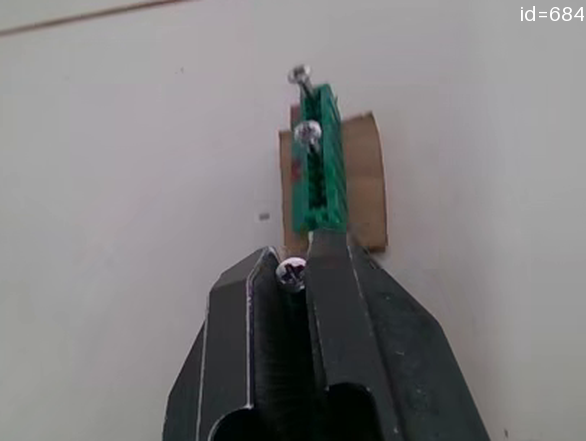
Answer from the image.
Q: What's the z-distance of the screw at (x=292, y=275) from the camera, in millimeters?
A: 93 mm
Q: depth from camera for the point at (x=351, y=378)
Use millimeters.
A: 62 mm
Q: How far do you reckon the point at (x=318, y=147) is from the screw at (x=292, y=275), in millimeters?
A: 35 mm
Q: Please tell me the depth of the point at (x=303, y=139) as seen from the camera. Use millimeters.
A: 119 mm
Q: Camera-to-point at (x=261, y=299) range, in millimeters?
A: 79 mm
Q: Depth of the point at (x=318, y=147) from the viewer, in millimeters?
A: 118 mm
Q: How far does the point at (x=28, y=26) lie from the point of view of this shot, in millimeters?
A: 209 mm
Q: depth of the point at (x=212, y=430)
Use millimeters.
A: 62 mm
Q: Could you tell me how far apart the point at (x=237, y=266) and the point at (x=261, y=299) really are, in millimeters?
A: 15 mm
